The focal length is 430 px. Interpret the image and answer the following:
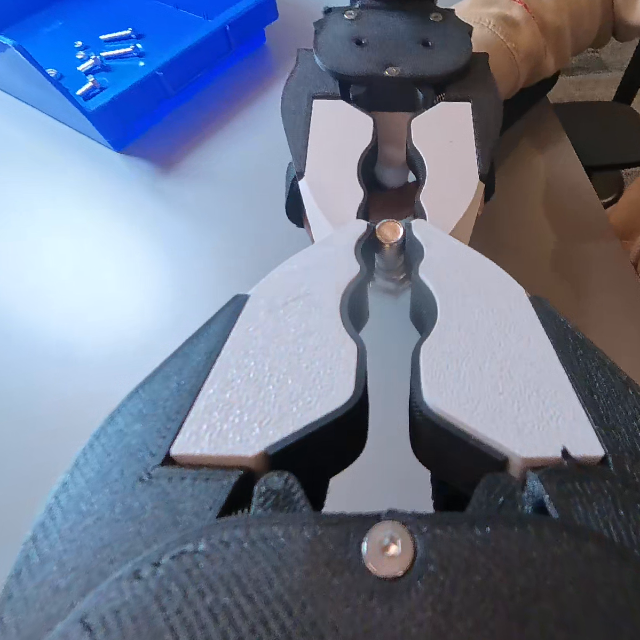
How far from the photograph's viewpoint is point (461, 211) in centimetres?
15.0

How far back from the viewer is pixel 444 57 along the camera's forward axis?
0.552 ft

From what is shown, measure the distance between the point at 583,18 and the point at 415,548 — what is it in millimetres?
396

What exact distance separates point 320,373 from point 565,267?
0.245 m

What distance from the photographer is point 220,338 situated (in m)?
0.090

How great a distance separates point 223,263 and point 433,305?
0.770 ft

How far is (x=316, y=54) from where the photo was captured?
0.580 ft

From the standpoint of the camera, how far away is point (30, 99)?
0.389 metres

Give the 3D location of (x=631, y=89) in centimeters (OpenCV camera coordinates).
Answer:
(53.5, -39.8, 61.3)

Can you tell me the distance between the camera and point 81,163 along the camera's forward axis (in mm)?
373

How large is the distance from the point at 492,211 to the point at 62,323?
0.965 ft

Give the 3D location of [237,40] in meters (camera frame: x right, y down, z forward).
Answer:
(-0.074, -0.256, 0.372)

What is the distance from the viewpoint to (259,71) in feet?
1.305

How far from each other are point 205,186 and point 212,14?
0.237 meters

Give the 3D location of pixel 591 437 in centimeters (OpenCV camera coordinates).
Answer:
(4.2, 1.8, 6.4)

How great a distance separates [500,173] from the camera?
300 mm

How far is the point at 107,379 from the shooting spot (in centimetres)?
28.4

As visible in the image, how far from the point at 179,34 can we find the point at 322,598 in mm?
530
